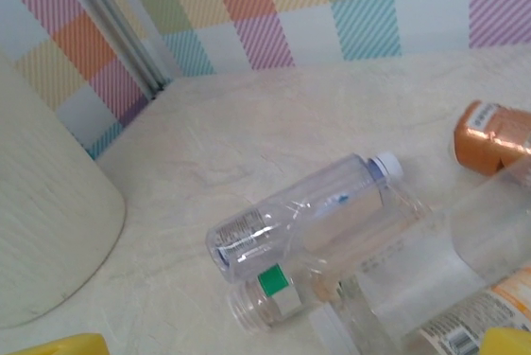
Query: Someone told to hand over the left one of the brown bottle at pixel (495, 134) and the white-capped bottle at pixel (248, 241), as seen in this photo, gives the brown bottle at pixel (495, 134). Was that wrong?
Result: Yes
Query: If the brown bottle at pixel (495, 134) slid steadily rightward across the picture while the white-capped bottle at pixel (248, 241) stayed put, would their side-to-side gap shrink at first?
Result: No
